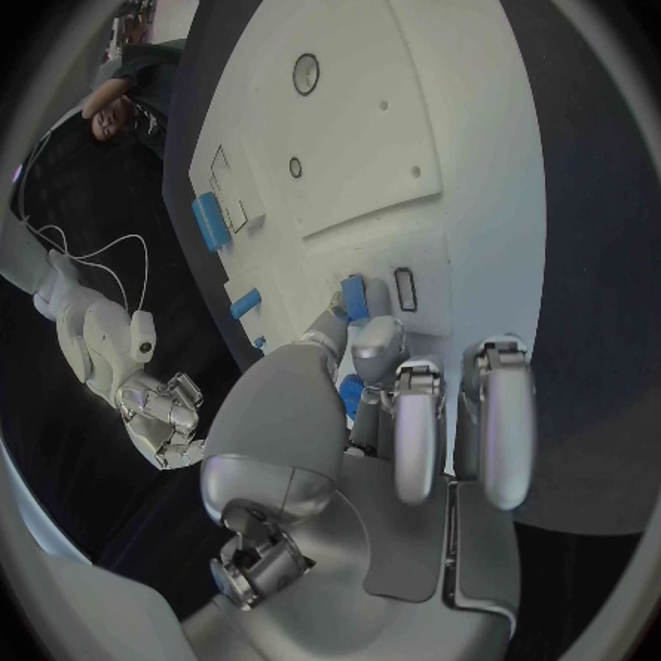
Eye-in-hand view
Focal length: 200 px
Seen from the camera, the surface at (x=424, y=348) lies at a depth of 135 millimetres.
Measured point to point, the surface at (x=334, y=121) and the surface at (x=308, y=254) are 91 millimetres apart.
The depth of the surface at (x=369, y=158) is 92 millimetres.
The range from the camera to the surface at (x=334, y=121) is 92 millimetres.
Judging by eye, the surface at (x=239, y=165) is 156 millimetres from the camera.
The surface at (x=437, y=211) is at a depth of 90 millimetres.
Depth-wise, the surface at (x=308, y=254) exceeds the surface at (x=354, y=219) by 43 millimetres.
